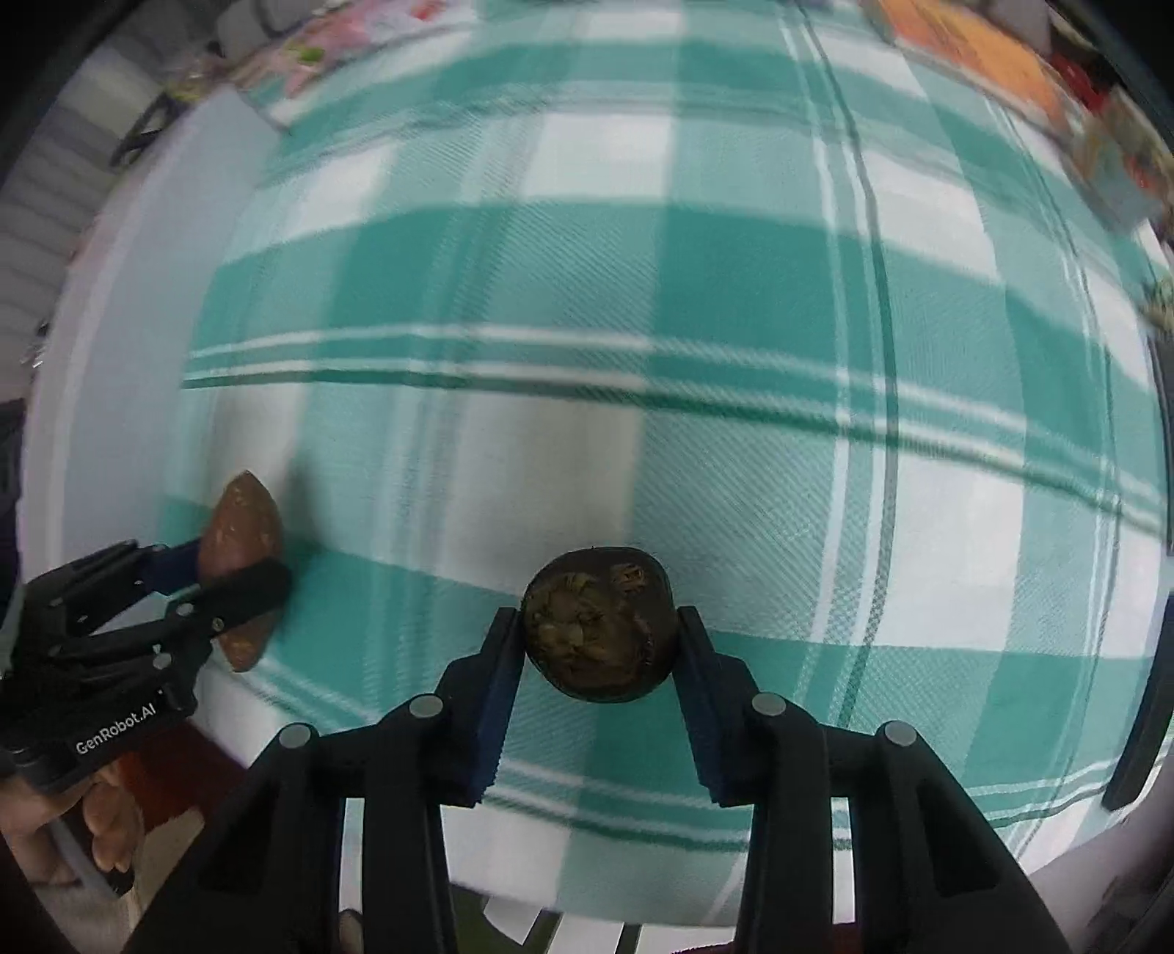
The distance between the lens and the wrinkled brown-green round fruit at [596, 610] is 4 inches.
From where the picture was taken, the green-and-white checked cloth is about 6 inches away.
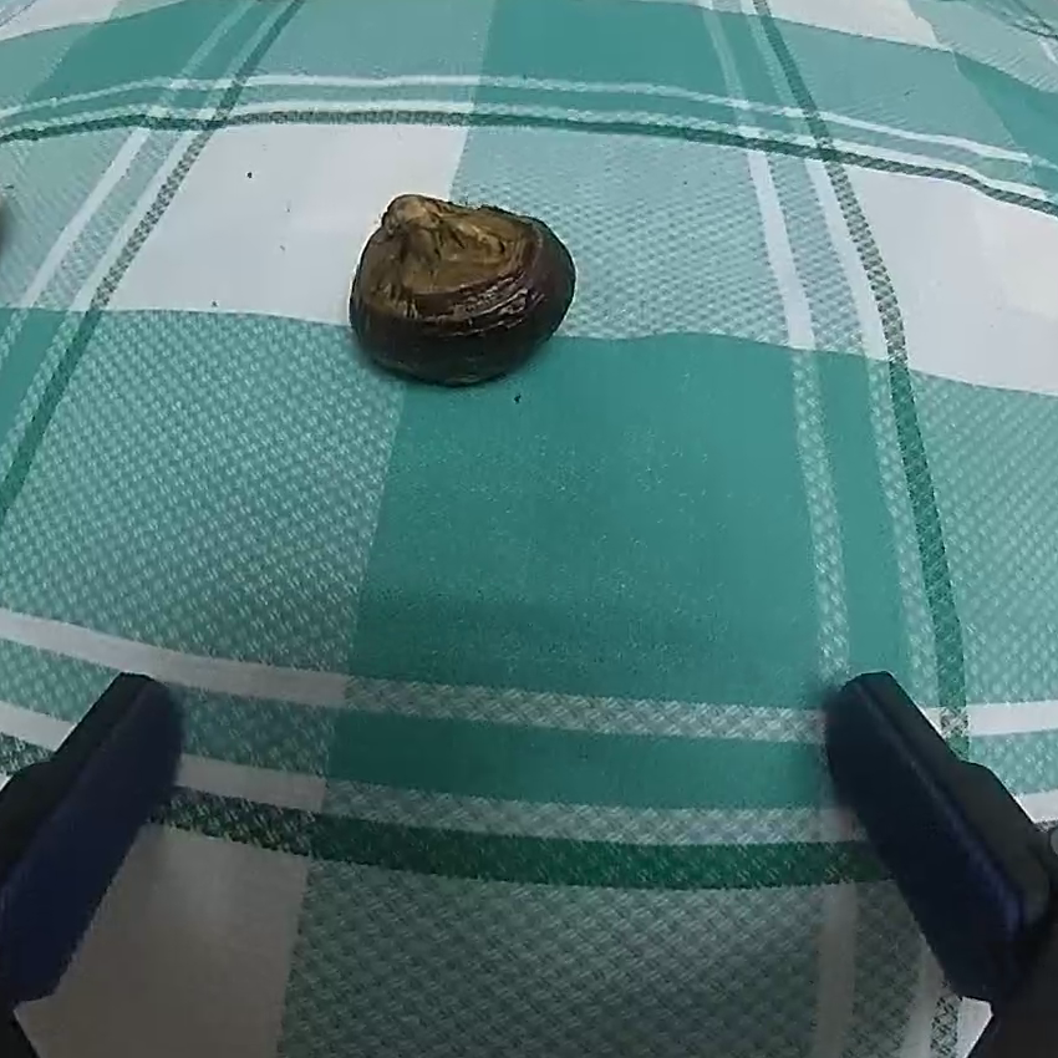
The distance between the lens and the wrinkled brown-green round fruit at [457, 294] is 5 inches.
